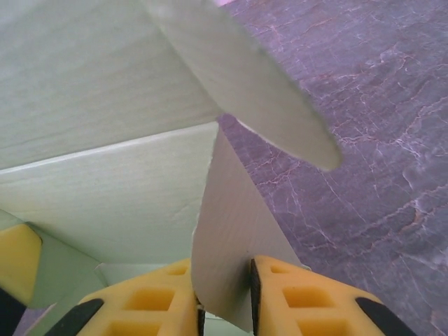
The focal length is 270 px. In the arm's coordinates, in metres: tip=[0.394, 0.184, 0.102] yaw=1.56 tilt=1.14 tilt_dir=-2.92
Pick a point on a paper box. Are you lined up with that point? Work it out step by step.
Paper box: pixel (119, 160)
Where the gripper would land if lowered straight down: (227, 268)
Error right in the image ≈ -0.023 m
Error up in the image ≈ 0.030 m
Image right, in the arm's axes = (cos(yaw), sin(yaw)) = (cos(1.56), sin(1.56)) = (0.011, 1.000)
Image up, in the arm's axes = (-sin(yaw), cos(yaw)) = (-1.000, 0.011)
Move = error right × image right + error up × image up = -0.023 × (0.011, 1.000) + 0.030 × (-1.000, 0.011) = (-0.030, -0.023) m
Goal = tip + move = (0.394, 0.184) + (-0.030, -0.023) = (0.364, 0.161) m
Distance to move = √((-0.030)² + (-0.023)²) = 0.038 m
Lined up (within 0.02 m)? 0.038 ≥ 0.02, so no
